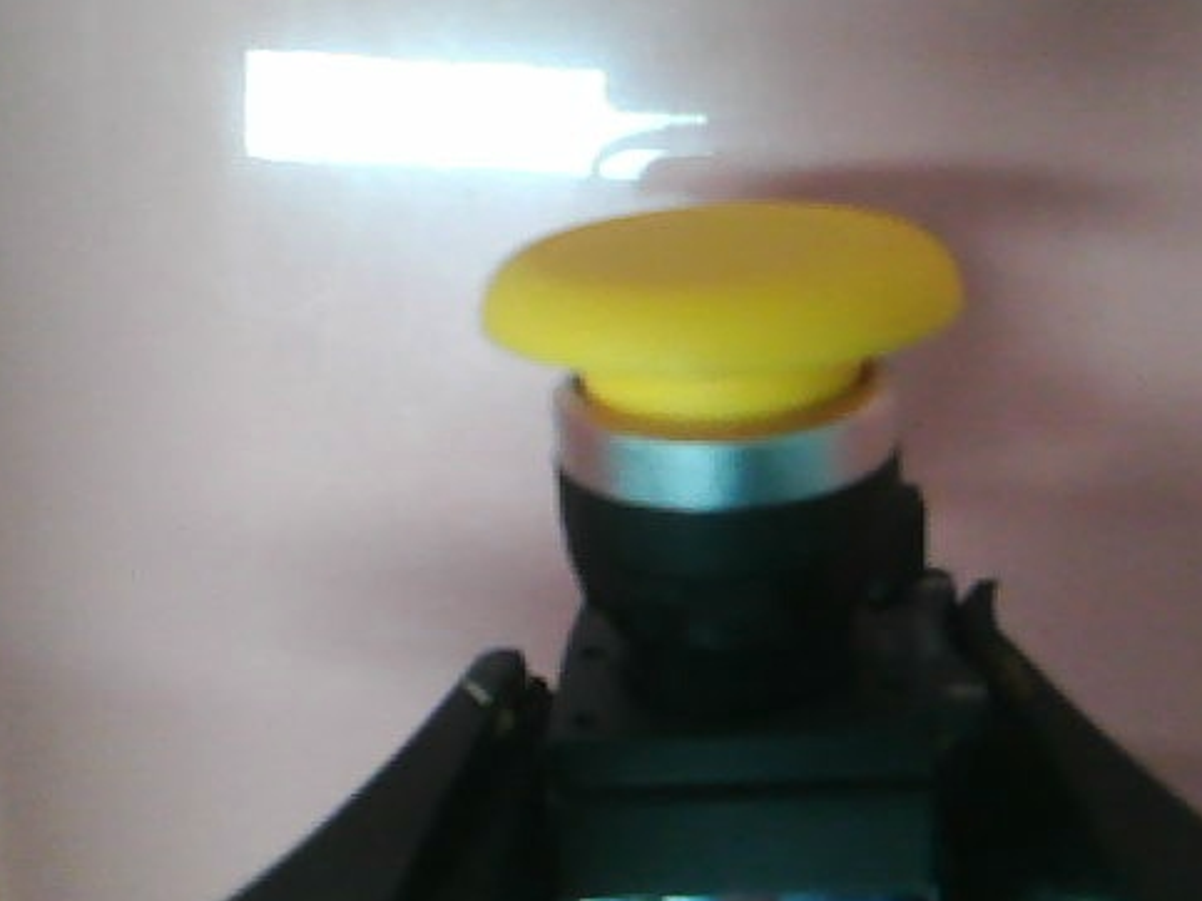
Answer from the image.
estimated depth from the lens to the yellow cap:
9 centimetres.
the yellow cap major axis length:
4 centimetres.
